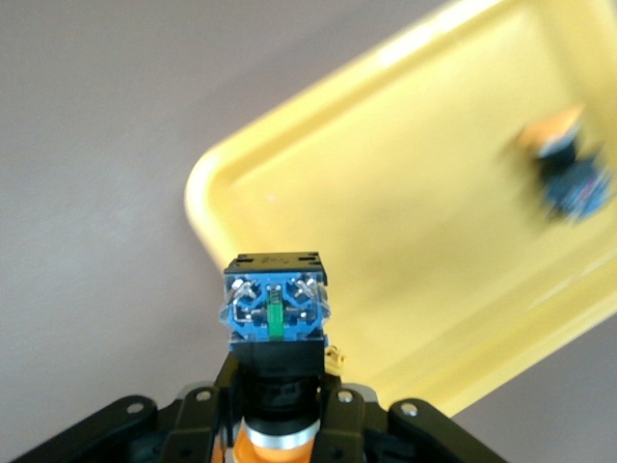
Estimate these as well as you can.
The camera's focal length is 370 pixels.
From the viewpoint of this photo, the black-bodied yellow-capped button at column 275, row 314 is 12.4 cm away.
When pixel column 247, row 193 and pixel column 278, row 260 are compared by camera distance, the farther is pixel column 247, row 193.
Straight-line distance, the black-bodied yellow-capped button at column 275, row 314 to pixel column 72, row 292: 23.2 cm.
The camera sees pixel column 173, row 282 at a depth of 28.7 cm.
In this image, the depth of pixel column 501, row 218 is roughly 30.7 cm.
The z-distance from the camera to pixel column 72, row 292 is 28.1 cm.
